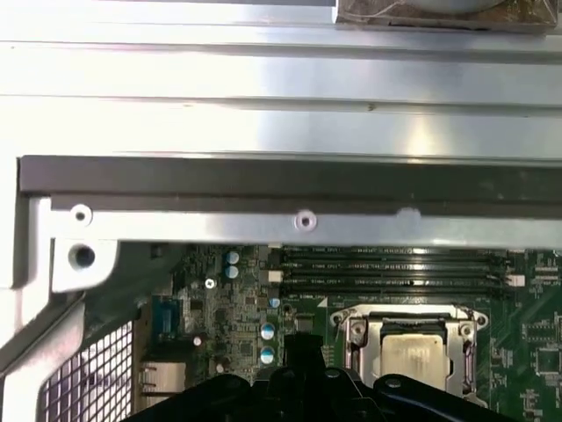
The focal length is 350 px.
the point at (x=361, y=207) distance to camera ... 3.0 in
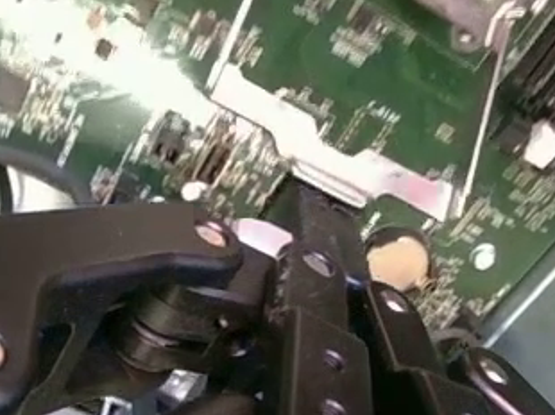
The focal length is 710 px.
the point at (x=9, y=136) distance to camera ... 7.9 in
